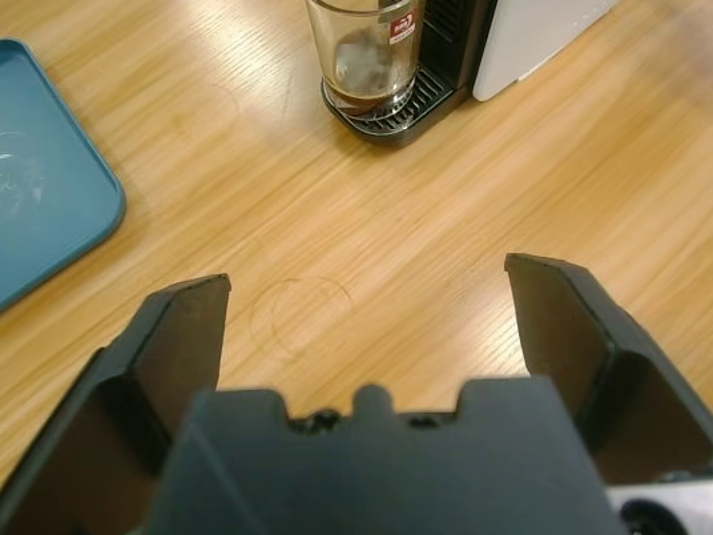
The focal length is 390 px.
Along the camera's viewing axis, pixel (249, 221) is 0.305 m out.
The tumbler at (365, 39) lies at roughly 0.233 m from the camera.
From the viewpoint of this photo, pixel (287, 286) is 0.285 m away.
